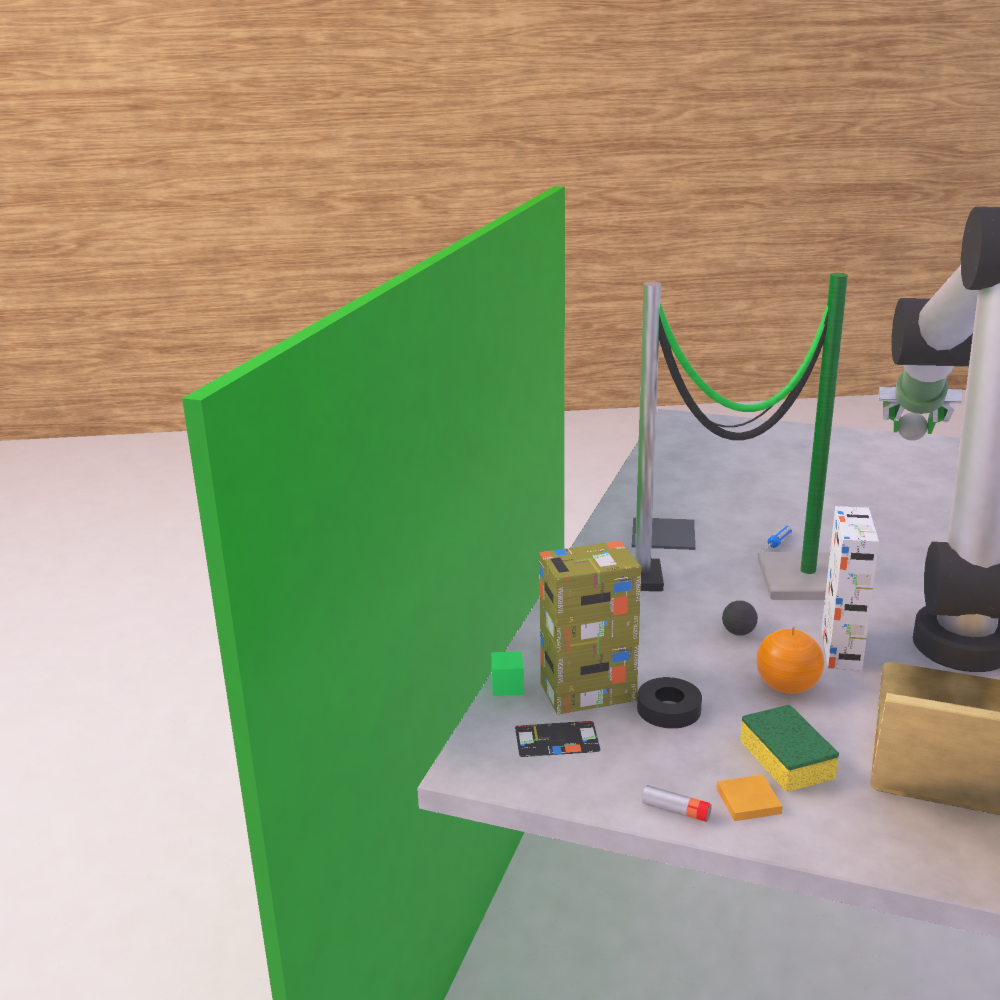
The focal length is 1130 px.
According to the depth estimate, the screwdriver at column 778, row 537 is 1.6 metres from the camera.
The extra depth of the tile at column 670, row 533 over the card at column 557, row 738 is 0.4 metres.
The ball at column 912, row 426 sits 1.7 metres from the camera.
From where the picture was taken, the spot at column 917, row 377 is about 1.5 metres away.
